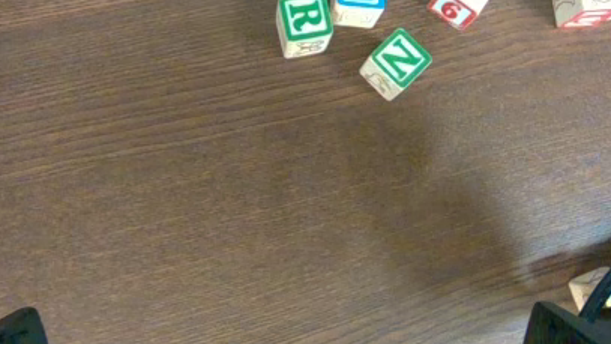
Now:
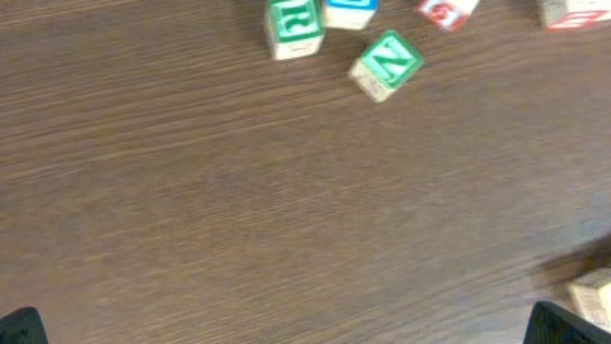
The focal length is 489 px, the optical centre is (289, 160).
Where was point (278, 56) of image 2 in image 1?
[288, 54]
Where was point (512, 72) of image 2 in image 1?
[523, 71]
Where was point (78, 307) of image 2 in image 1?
[88, 303]
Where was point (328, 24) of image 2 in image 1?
[337, 23]
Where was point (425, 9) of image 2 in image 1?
[435, 8]
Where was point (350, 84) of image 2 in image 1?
[360, 83]
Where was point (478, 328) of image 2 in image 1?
[487, 328]
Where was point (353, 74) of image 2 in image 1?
[362, 72]
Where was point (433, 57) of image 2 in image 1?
[443, 56]
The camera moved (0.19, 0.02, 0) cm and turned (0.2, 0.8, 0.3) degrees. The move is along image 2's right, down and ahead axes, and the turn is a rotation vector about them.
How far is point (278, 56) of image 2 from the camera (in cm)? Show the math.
Match in image 1: (288, 54)
Lens distortion: small
Corrected for the turn = (288, 54) rotated by (-0.2, -0.8, -0.3) degrees = (281, 56)
Shift in x = 281 - 278 = 3 px, too small to triangulate
Depth by eye ≈ 32.6 cm
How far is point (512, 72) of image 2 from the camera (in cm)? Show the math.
Match in image 1: (523, 71)
Lens distortion: small
Corrected for the turn = (523, 71) rotated by (-0.2, -0.8, -0.3) degrees = (514, 72)
Shift in x = 514 - 512 = 2 px, too small to triangulate
Depth by eye ≈ 34.6 cm
